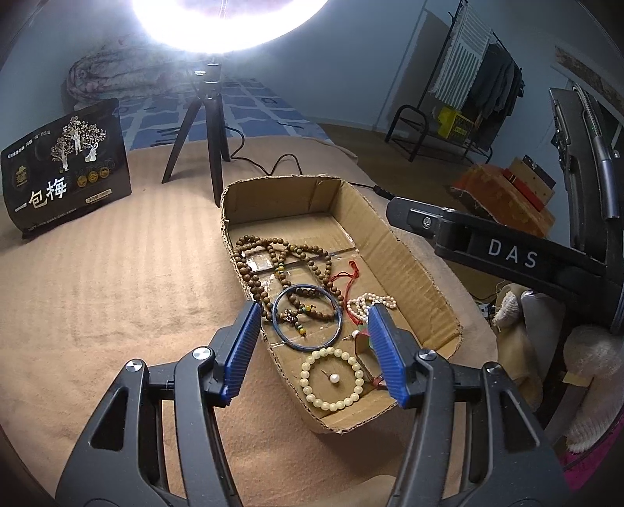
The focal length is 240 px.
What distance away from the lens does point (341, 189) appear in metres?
0.33

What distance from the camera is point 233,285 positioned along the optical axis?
24.2 centimetres

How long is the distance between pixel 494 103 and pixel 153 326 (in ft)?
8.03

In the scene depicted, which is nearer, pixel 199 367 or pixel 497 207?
pixel 199 367

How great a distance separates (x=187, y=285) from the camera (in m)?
0.23

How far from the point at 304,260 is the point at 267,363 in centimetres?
12.8

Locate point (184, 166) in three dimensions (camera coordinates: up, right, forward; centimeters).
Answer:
(14.0, -22.8, 37.0)

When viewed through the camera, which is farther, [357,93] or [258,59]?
[357,93]

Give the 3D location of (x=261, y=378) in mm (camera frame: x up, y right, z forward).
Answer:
(-117, -45, 184)

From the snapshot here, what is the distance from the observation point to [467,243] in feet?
0.28

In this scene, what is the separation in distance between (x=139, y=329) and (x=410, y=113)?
89.25 inches

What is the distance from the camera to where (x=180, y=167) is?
0.37 metres

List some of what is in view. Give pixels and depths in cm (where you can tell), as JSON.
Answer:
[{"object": "blue bangle", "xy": [307, 320]}, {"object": "black bag", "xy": [64, 167]}, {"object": "cardboard box", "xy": [413, 268], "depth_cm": 25.2}, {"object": "tan bed", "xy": [97, 281]}]

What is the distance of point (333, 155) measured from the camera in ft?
1.76

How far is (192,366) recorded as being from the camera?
0.07 metres

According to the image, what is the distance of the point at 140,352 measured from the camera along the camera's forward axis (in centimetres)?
16.3

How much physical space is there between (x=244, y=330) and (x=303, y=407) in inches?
3.01

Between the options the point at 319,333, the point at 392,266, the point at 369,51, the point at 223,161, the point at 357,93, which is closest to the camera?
the point at 319,333
